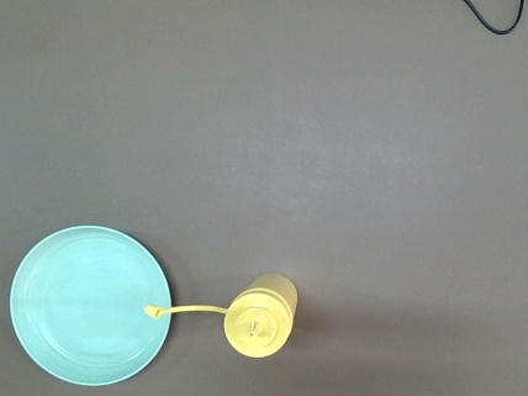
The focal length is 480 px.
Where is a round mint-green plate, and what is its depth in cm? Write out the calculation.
Pixel: (83, 289)
Edge pixels: (90, 226), (90, 385)
Size in the image = 385 - 226 = 159 px
Actual size: about 19.8 cm
Depth = focal length * actual size / size in the image = 480 * 19.8 / 159 = 59.8 cm
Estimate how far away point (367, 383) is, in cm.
61.3
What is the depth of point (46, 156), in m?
0.60
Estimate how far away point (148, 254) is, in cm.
58.1
